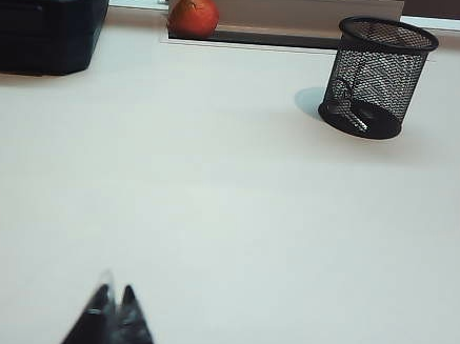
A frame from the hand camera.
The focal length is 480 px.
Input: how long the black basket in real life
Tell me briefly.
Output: Measured along its longest side, the black basket is about 12.3 cm.
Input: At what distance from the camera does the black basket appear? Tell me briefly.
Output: The camera sees the black basket at a depth of 44.2 cm.
